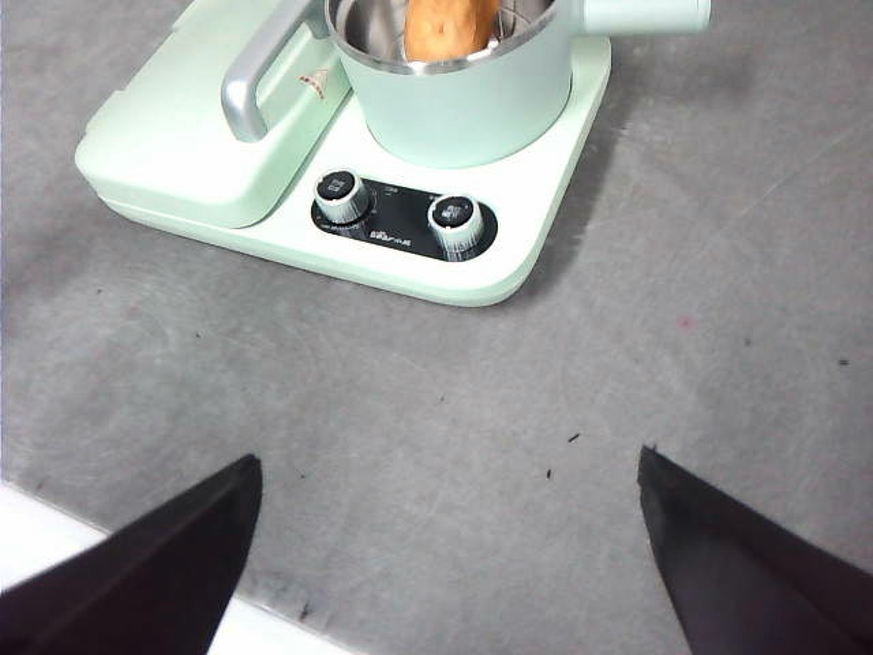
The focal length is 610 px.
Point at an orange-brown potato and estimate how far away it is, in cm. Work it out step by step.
Location: (444, 27)
Edge pixels: (405, 30), (491, 30)
Size in the image = 491 − 405 = 86 px
Real size ≈ 5.6 cm
Distance = focal length × real size ÷ size in the image = 610 × 5.6 ÷ 86 = 39.7 cm
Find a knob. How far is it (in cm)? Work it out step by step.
Location: (341, 191)
Edge pixels: (329, 173), (355, 220)
Size in the image = √((355 − 329)² + (220 − 173)²) = 54 px
Real size ≈ 3.7 cm
Distance = focal length × real size ÷ size in the image = 610 × 3.7 ÷ 54 = 41.8 cm
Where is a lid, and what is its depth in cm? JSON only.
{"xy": [158, 150], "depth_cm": 43.9}
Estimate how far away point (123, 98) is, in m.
0.48
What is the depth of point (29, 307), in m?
0.51
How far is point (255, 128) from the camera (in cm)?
41.5
